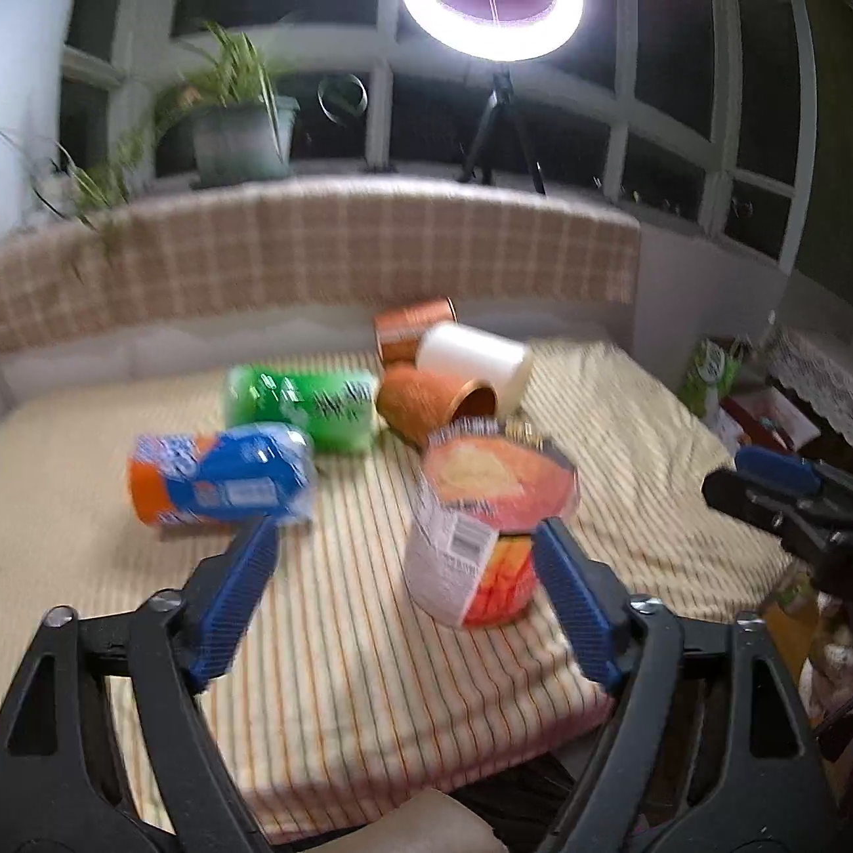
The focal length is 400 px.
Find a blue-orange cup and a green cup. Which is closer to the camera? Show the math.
Blue-orange cup: at (216, 479), depth ~ 22.8 cm
Green cup: at (302, 407), depth ~ 30.2 cm
Compare the depths: 22.8 < 30.2
Closer to the camera: blue-orange cup
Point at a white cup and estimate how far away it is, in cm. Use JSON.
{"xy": [476, 365], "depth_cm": 35.3}
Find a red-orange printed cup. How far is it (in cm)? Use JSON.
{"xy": [479, 519], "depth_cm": 16.3}
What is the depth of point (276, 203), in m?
0.37
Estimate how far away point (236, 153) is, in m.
0.40
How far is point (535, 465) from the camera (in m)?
0.19
